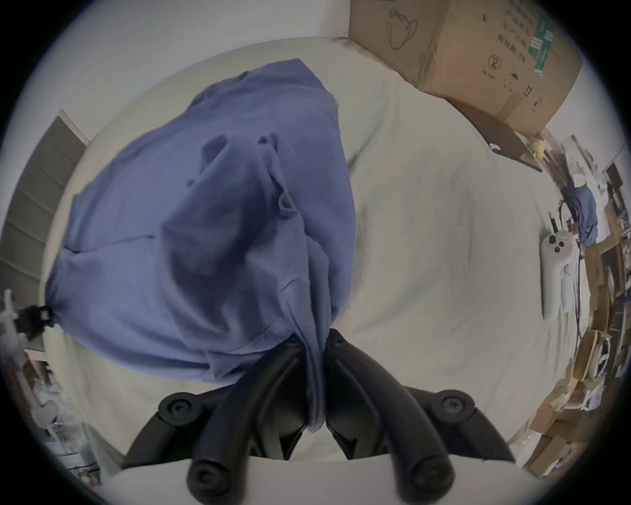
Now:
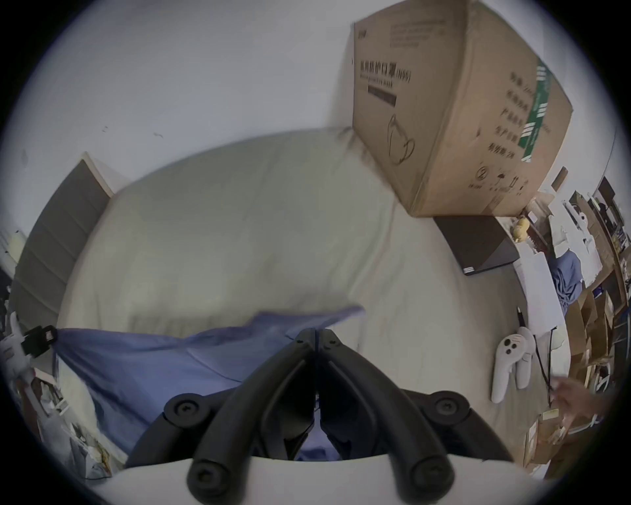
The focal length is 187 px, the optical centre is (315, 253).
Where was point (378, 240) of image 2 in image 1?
[384, 95]
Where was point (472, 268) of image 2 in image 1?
[498, 147]
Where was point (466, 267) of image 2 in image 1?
[492, 143]
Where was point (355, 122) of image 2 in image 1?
[351, 29]
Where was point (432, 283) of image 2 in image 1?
[458, 142]
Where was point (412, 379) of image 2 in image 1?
[461, 251]
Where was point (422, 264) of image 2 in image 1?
[441, 123]
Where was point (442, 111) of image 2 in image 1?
out of view
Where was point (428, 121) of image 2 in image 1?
out of view
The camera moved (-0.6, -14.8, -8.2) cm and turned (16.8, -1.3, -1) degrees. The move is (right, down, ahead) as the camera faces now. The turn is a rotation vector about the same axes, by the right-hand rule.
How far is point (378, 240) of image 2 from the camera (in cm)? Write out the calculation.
In image 1: (384, 95)
Lens distortion: too large to triangulate
Depth ≈ 35.2 cm
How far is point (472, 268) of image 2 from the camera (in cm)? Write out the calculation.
In image 1: (498, 147)
Lens distortion: too large to triangulate
Depth ≈ 30.4 cm
